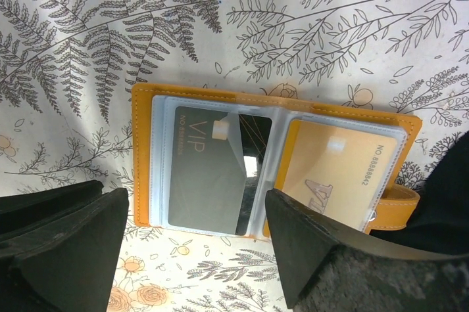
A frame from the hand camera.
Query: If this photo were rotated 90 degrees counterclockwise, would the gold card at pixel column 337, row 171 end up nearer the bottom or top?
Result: Top
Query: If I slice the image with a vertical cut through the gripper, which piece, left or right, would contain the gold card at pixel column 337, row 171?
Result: Right
